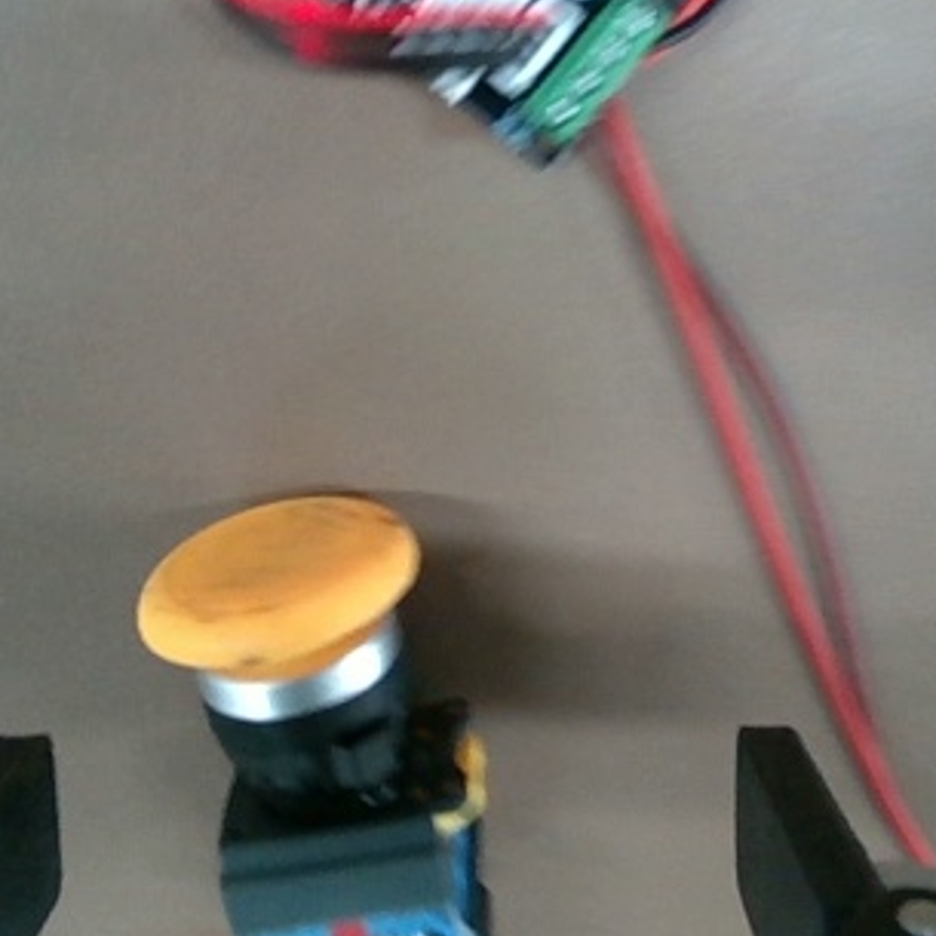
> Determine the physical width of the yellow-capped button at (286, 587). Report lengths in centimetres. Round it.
About 4 centimetres, judging by the image.
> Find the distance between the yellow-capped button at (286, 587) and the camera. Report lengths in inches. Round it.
Somewhere near 6 inches.
